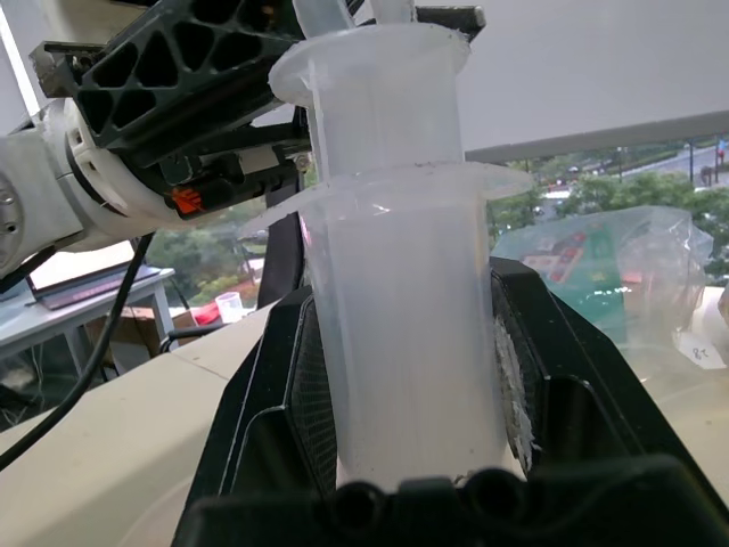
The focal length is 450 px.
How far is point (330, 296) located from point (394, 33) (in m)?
0.045

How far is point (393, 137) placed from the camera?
0.248 ft

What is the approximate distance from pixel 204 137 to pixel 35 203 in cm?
11.6

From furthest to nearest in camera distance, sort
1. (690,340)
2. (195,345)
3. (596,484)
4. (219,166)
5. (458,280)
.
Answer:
(195,345) > (690,340) > (219,166) > (458,280) > (596,484)

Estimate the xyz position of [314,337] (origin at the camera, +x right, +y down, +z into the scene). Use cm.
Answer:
(-0.8, 1.2, 8.3)

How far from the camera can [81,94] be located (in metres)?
0.089

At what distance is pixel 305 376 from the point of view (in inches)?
2.84

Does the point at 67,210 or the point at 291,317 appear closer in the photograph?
the point at 291,317

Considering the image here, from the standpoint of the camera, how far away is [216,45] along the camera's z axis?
74mm

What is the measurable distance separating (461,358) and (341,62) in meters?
0.054

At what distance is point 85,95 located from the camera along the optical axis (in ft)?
0.292

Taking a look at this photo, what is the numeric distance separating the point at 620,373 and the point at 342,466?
0.167ft

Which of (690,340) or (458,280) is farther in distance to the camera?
(690,340)

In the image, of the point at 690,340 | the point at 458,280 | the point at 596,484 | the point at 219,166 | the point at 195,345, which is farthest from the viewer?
the point at 195,345

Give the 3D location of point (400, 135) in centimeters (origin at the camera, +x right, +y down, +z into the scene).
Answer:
(0.7, -2.4, 7.6)

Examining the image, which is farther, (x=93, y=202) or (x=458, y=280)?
(x=93, y=202)

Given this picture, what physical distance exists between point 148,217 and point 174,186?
1.9cm

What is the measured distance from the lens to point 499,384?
8.2 centimetres

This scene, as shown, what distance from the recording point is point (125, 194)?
5.54 inches

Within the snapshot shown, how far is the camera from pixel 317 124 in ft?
0.260

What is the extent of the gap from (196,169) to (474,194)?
8.6cm

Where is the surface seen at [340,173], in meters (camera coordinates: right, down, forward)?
(-0.003, -0.018, 0.079)

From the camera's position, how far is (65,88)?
0.094 meters
